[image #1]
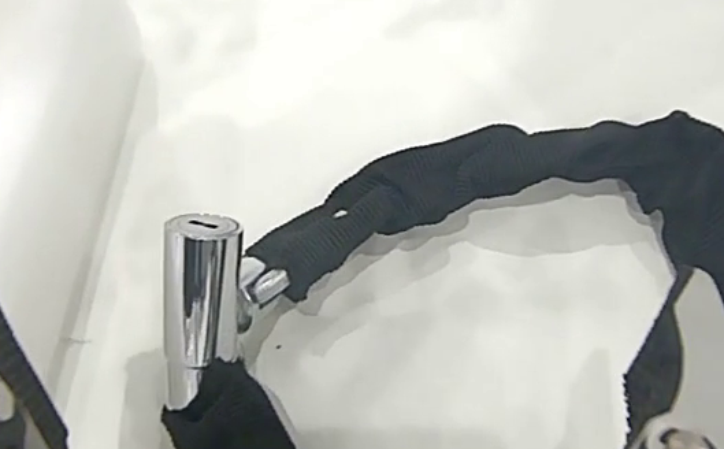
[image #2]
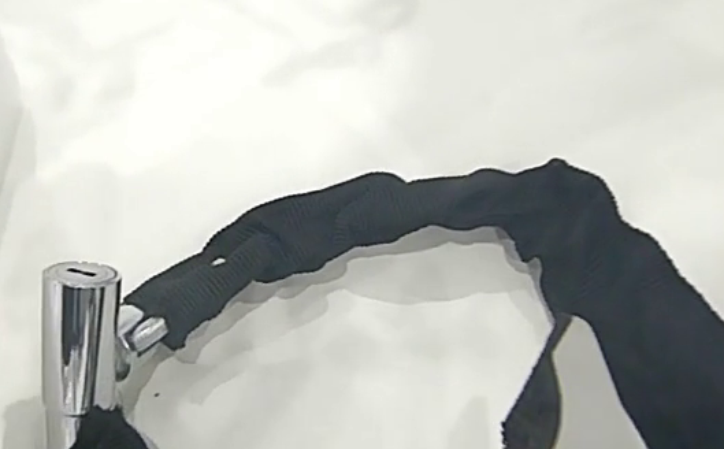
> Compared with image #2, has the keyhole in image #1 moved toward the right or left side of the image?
Right
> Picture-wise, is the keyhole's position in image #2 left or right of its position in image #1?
Left
